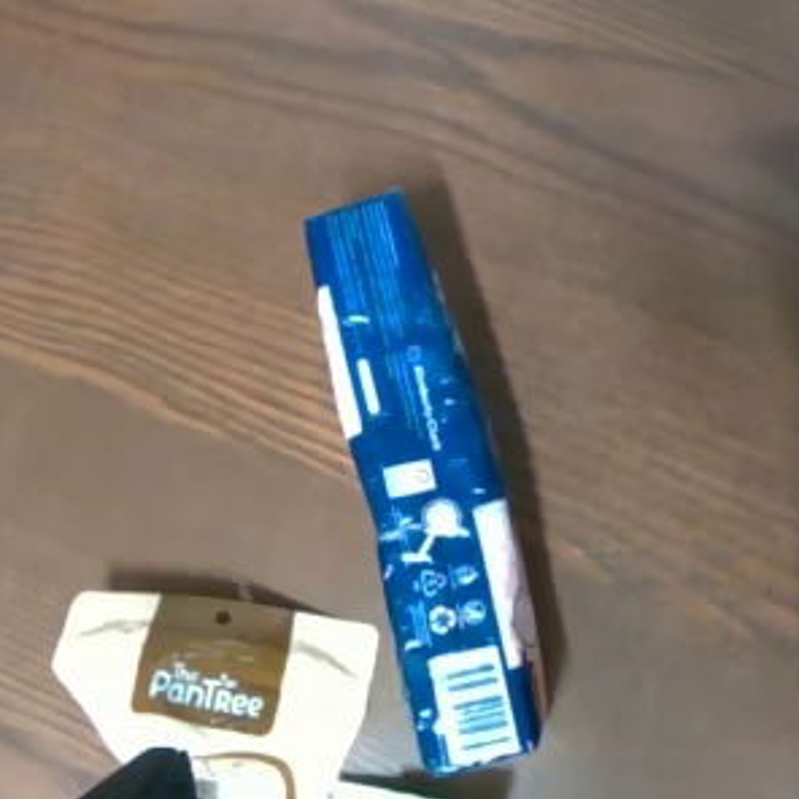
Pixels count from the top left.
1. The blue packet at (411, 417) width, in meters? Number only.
0.061
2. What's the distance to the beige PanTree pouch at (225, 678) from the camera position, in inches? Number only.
16.8
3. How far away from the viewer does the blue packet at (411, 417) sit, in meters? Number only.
0.406
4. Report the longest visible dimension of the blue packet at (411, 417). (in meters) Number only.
0.262
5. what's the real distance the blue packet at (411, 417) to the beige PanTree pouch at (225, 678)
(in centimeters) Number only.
15.6
